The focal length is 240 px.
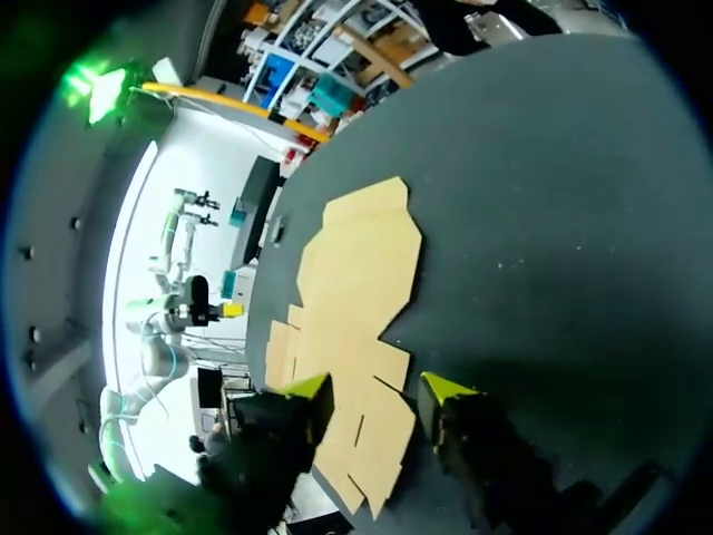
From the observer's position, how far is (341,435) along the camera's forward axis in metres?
0.239

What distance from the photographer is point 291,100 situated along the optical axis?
2159 mm

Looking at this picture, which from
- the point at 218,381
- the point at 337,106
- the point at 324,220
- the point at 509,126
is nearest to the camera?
the point at 509,126

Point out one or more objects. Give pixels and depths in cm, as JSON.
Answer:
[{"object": "box", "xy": [357, 279], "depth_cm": 27.7}]

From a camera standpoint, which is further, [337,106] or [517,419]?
[337,106]

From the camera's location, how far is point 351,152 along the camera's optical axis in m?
0.383

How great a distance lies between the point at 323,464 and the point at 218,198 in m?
3.304

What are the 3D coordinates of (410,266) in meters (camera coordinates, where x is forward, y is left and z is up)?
(0.214, -0.035, 0.018)

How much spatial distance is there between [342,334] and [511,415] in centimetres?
20.7

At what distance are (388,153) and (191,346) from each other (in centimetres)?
206.5

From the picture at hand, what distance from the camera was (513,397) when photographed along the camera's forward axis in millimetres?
120

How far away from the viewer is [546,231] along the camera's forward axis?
0.124m

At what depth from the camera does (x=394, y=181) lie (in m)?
0.254

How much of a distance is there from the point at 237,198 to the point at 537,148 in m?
2.307

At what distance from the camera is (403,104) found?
289 mm

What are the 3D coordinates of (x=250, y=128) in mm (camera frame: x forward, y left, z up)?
(2449, 1780, 2284)

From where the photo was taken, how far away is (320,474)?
0.260m
